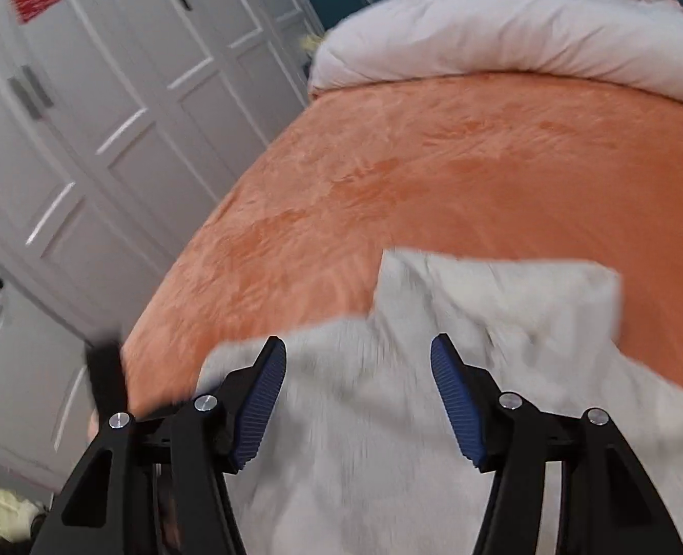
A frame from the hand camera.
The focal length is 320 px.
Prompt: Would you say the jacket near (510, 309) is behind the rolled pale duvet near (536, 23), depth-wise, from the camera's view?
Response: no

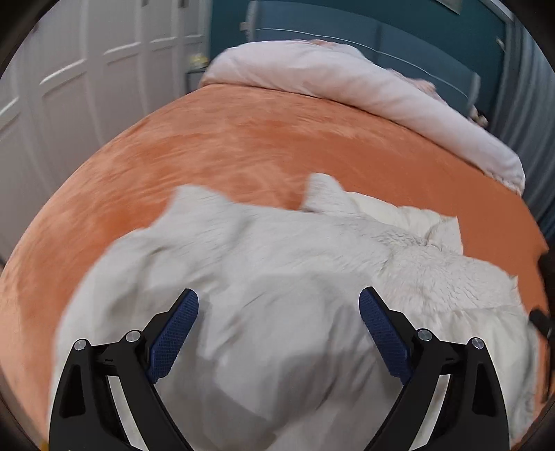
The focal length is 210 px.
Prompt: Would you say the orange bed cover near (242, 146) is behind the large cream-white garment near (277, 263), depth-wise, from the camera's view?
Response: yes

